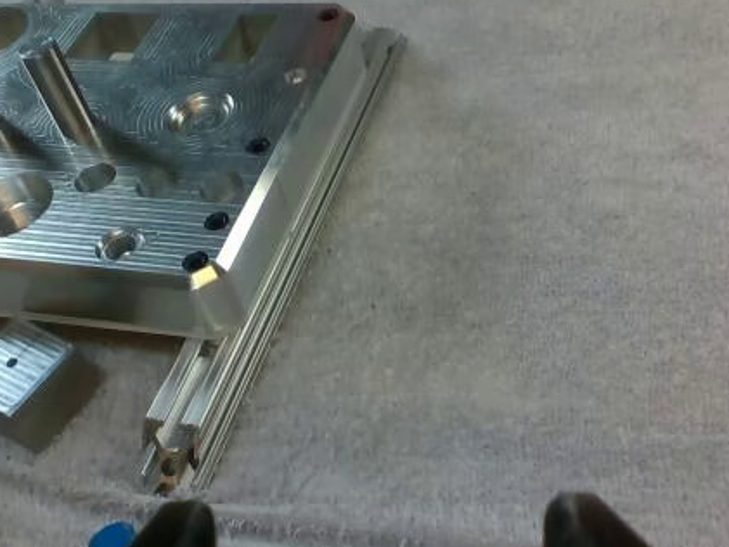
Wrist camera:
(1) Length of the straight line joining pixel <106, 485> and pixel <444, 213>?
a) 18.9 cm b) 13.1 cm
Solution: a
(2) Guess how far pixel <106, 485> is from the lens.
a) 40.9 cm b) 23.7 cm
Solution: a
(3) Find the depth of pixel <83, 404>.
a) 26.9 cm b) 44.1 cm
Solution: b
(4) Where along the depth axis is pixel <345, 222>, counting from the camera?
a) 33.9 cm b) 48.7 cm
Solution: b
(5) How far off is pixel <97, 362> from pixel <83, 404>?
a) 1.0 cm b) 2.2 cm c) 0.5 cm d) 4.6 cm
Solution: b
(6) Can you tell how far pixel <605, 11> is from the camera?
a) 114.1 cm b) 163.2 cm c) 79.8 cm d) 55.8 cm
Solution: d
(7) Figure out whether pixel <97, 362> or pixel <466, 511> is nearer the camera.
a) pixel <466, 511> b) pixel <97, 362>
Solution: a
